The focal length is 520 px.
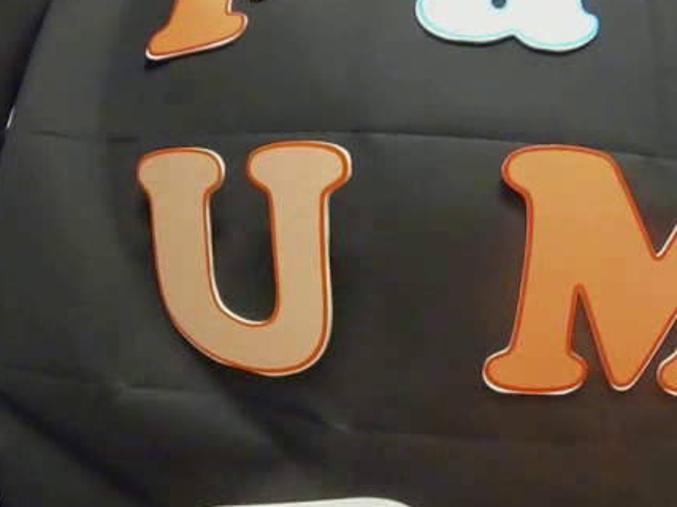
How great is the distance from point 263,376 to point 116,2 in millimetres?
731

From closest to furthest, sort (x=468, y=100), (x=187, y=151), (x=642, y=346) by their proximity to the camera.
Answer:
(x=642, y=346) < (x=468, y=100) < (x=187, y=151)

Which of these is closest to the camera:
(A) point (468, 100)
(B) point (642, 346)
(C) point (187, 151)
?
(B) point (642, 346)

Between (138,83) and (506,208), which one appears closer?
(506,208)

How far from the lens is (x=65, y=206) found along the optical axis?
0.677 m

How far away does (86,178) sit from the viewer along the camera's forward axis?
27.08 inches

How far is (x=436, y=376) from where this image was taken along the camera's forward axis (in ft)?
1.859

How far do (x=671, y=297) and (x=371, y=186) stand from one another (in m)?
0.380

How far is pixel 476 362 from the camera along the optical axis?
21.74 inches

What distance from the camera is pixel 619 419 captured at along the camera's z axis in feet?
1.657

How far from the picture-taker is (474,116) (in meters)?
0.562

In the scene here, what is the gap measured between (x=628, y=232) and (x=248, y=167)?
456 millimetres

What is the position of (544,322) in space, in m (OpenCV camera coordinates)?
(0.227, 0.087, 0.524)

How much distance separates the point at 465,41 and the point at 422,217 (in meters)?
0.265

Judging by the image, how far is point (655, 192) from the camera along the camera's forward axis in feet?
1.619

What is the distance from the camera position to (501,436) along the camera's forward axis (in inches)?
21.54

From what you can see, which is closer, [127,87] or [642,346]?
[642,346]

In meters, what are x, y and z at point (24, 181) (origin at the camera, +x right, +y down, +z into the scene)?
(-0.490, -0.128, 0.665)

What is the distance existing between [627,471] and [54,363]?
0.816 metres

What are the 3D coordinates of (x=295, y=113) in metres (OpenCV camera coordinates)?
(-0.059, -0.199, 0.617)

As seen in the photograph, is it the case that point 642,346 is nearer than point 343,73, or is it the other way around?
point 642,346

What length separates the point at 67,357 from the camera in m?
0.671

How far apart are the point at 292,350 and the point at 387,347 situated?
11.7 cm
